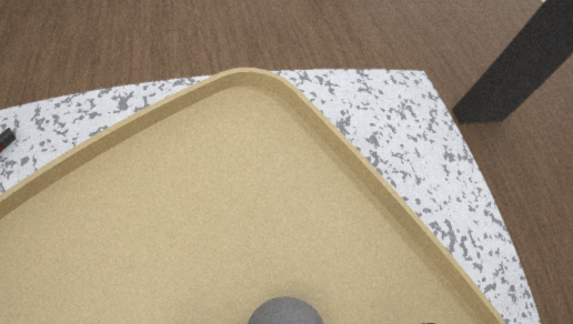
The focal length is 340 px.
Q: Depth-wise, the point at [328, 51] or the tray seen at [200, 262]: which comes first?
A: the tray seen at [200, 262]
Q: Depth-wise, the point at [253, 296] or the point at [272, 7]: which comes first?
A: the point at [253, 296]
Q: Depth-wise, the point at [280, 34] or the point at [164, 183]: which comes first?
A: the point at [164, 183]
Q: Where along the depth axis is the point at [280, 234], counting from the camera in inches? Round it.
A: 8 inches
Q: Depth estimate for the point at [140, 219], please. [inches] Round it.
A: 7 inches
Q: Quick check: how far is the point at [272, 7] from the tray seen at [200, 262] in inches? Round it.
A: 59 inches
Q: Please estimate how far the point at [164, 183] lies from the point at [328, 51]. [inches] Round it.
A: 51 inches
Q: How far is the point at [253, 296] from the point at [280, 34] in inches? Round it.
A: 53 inches
